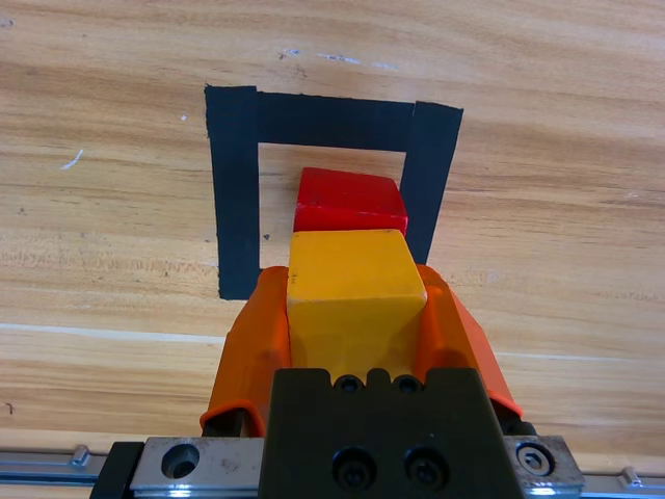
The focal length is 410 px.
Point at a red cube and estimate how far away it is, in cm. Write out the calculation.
Position in the image: (336, 200)
Edges: (297, 199), (402, 202)
Size in pixels = √((402 − 297)² + (202 − 199)²) = 105 px
True size ≈ 3.9 cm
Depth = focal length × true size / size in pixels = 410 × 3.9 / 105 = 15.2 cm
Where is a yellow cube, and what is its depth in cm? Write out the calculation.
Position in the image: (356, 296)
Edges: (287, 306), (425, 302)
Size in pixels = √((425 − 287)² + (306 − 302)²) = 138 px
True size ≈ 3.9 cm
Depth = focal length × true size / size in pixels = 410 × 3.9 / 138 = 11.6 cm
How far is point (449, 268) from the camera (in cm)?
20.2
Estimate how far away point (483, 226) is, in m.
0.190
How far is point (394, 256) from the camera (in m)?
0.128
